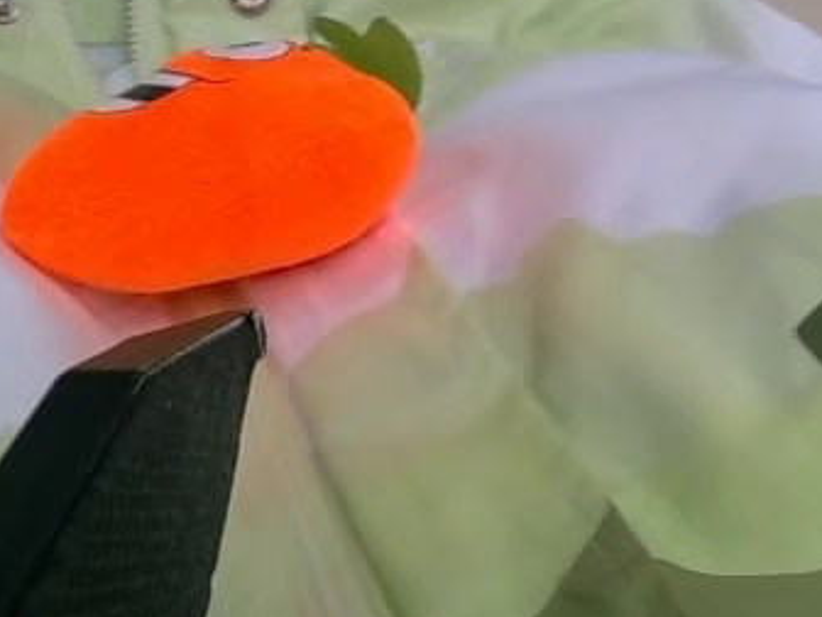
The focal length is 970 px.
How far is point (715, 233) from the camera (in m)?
0.19
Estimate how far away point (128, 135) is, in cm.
17.8
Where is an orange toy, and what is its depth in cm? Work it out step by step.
Position in the image: (248, 160)
Edges: (0, 212), (415, 120)
Apparent span = sqrt((415 - 0)^2 + (212 - 120)^2) = 425 px
True span ≈ 7.6 cm
Depth = focal length * true span / apparent span = 970 * 7.6 / 425 = 17.3 cm
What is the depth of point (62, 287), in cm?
16.5
